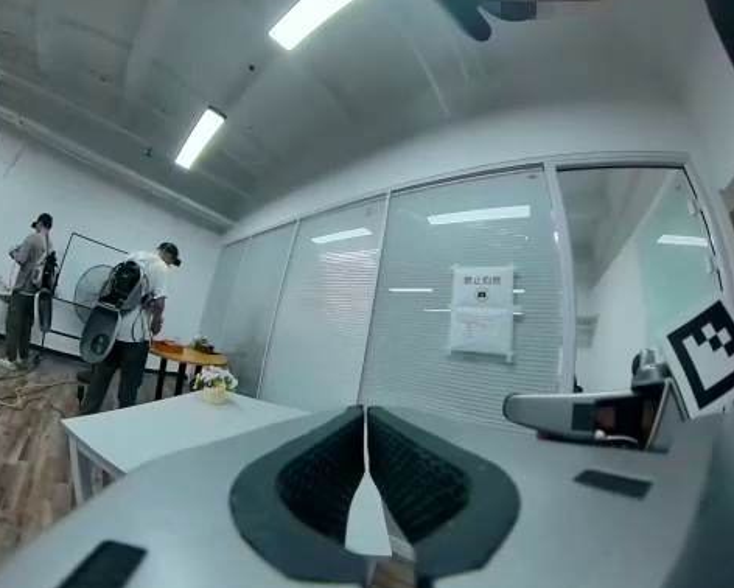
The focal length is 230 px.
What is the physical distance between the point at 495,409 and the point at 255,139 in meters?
4.165

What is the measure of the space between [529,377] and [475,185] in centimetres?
120.2

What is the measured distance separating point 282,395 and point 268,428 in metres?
1.068

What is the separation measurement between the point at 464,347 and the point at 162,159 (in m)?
5.150

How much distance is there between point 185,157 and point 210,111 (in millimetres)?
1037

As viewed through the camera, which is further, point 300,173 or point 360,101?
point 300,173

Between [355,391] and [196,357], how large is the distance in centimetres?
197.8

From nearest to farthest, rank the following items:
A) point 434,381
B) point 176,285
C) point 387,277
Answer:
1. point 434,381
2. point 387,277
3. point 176,285

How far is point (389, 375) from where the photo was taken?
140.8cm

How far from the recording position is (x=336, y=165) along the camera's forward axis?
7.875 ft

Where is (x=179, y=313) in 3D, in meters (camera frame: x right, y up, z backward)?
(-3.336, -0.363, -3.534)

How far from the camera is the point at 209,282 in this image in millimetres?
3986

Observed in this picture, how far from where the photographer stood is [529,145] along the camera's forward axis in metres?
1.226

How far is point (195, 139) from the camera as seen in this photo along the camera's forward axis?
6.427 ft

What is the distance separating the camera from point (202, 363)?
2.105m

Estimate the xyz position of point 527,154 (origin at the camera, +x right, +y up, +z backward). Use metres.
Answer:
(1.052, 0.903, -1.219)

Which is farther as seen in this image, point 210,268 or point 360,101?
point 210,268

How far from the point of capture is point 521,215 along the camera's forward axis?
118.4cm

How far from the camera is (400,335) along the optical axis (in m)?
1.444

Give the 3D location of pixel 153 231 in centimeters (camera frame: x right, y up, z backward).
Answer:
(-371.1, 107.7, -316.0)

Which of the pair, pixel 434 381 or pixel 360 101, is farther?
pixel 360 101

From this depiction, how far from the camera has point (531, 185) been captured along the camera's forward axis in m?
1.183

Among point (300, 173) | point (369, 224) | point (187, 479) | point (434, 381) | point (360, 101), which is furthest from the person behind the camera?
point (300, 173)
